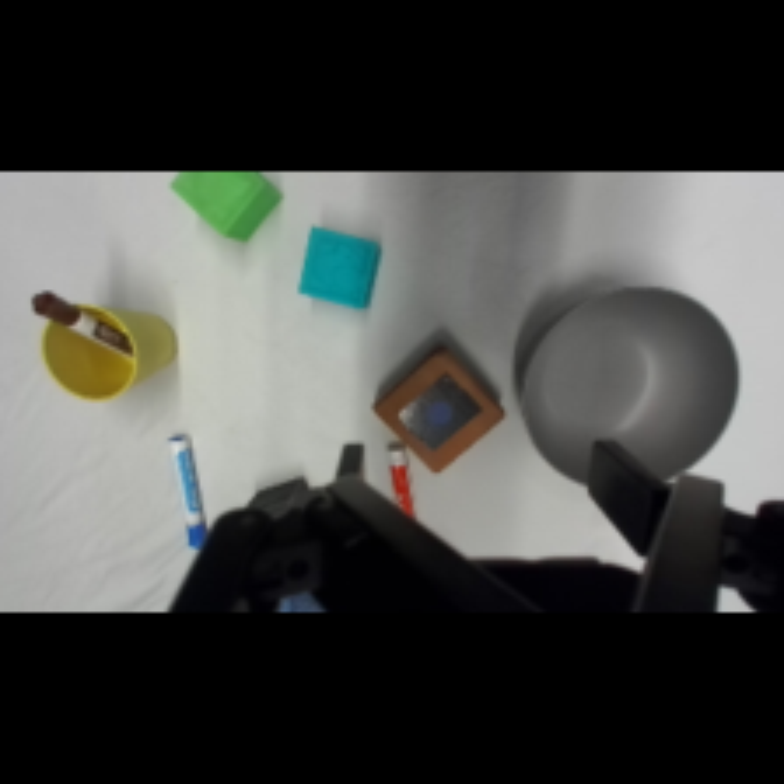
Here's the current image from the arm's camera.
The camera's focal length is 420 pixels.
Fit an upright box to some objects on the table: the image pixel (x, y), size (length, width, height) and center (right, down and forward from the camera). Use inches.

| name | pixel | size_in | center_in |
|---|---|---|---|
| gray bowl | [652, 372] | [6.8, 6.5, 1.9] | [8.3, -0.3, 15.3] |

